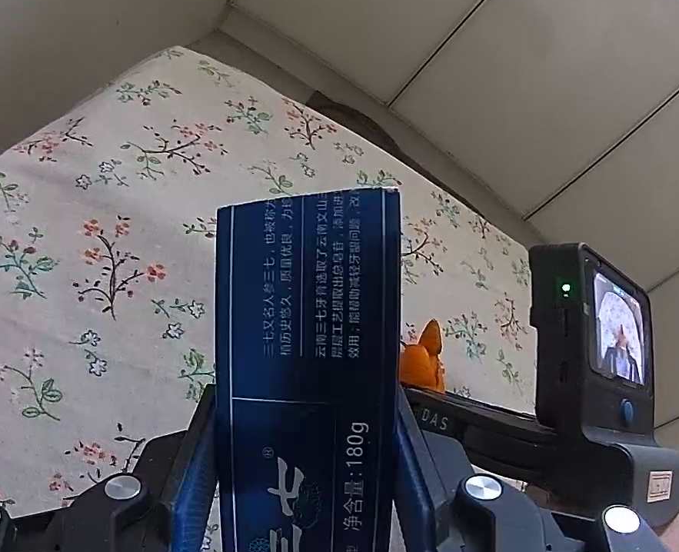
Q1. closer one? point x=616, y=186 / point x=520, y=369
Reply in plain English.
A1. Point x=520, y=369 is in front.

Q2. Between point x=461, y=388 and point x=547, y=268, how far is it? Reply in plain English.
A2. Looks like 169 mm.

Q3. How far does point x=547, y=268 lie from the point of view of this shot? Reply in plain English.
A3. 188 mm from the camera.

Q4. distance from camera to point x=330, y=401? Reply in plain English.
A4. Maybe 100 mm.

